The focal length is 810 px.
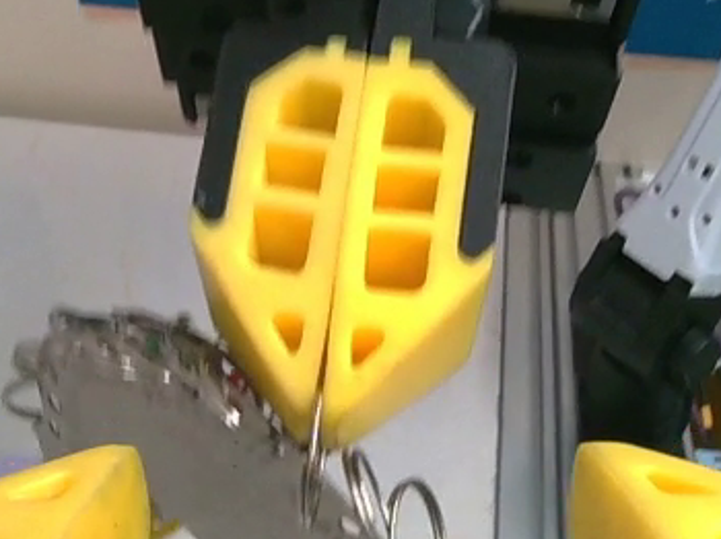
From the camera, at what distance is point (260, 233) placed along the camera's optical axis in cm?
13.6

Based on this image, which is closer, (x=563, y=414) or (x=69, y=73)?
(x=563, y=414)

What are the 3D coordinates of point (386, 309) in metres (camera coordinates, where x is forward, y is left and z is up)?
(0.128, -0.004, -0.006)

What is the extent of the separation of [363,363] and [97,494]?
0.054 meters

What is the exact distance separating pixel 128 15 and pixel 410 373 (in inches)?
29.83

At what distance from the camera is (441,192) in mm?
132

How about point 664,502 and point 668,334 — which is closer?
point 664,502

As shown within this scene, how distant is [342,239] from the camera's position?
0.428 feet

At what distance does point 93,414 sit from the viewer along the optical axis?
0.512 feet

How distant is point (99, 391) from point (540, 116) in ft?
0.348

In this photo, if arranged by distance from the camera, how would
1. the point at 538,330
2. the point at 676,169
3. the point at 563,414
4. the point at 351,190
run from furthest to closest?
the point at 538,330
the point at 563,414
the point at 676,169
the point at 351,190

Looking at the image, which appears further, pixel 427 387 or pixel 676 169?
pixel 676 169

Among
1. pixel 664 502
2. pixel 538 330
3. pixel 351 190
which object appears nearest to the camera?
pixel 664 502

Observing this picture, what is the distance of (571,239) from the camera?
0.737m

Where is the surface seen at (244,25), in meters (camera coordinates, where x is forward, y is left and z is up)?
(0.144, 0.021, 0.045)

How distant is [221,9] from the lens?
0.157 m

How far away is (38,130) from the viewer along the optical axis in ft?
2.783

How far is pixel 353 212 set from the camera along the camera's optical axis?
0.430 ft

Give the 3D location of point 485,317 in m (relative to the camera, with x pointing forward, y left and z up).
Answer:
(0.664, -0.100, -0.038)

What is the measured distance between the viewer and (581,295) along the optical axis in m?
0.519

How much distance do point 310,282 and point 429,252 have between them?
20 millimetres

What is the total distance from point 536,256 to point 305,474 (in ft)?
2.018

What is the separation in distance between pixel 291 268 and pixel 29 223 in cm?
66.7
